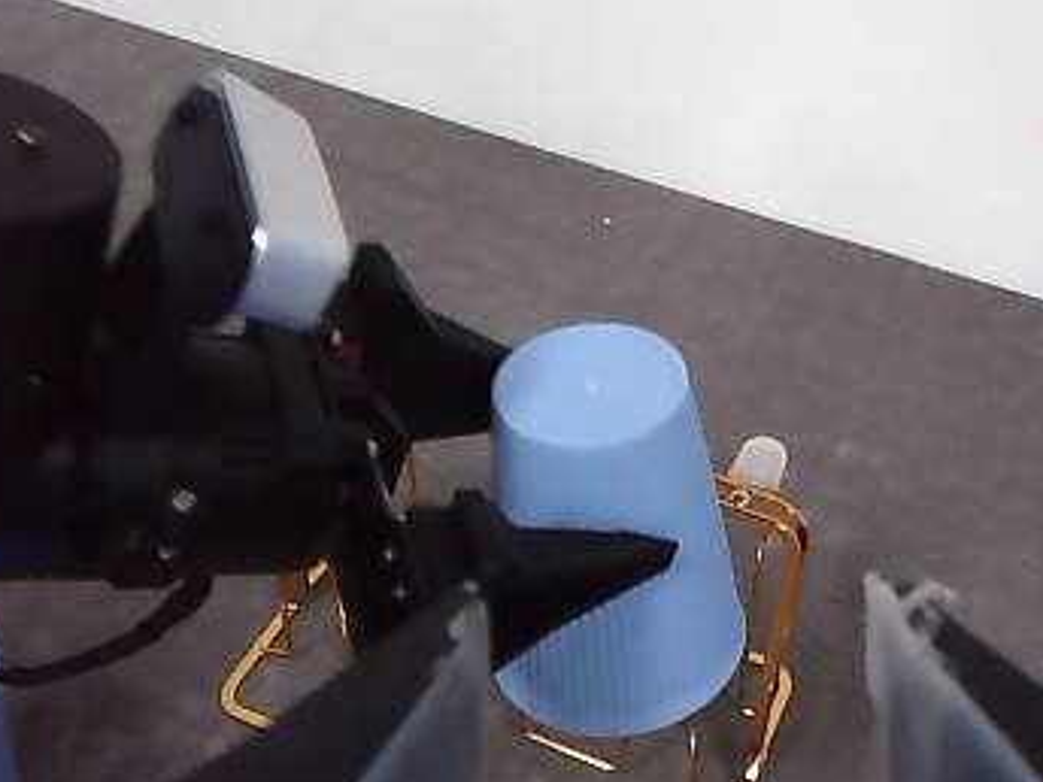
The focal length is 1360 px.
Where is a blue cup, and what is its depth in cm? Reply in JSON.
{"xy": [598, 428], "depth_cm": 35.5}
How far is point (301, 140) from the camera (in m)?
0.34
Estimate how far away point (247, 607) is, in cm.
62.9
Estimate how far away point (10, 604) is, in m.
0.61
